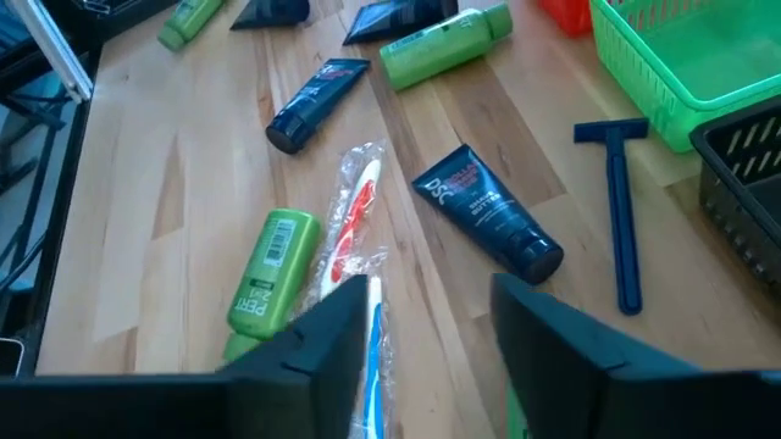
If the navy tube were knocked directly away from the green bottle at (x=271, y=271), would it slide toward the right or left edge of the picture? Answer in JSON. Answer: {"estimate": "right"}
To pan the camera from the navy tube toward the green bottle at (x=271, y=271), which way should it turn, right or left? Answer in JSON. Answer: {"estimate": "left"}
